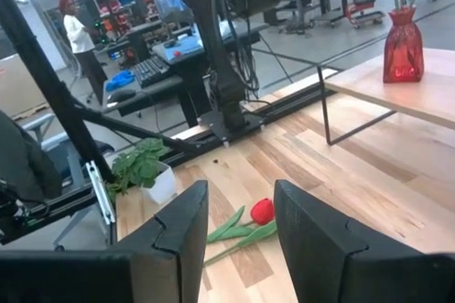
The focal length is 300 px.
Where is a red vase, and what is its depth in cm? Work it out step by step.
Position in the image: (402, 55)
Endpoints: (403, 6), (403, 81)
Apparent span = 81 - 6 = 75 px
True span ~ 11.3 cm
Depth = focal length * true span / apparent span = 300 * 11.3 / 75 = 45.2 cm
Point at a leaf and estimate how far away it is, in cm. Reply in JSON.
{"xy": [237, 216], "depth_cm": 54.0}
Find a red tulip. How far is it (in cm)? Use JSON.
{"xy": [262, 211], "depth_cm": 50.2}
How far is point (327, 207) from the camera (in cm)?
8.2
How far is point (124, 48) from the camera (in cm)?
355.2
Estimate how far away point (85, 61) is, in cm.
379.6
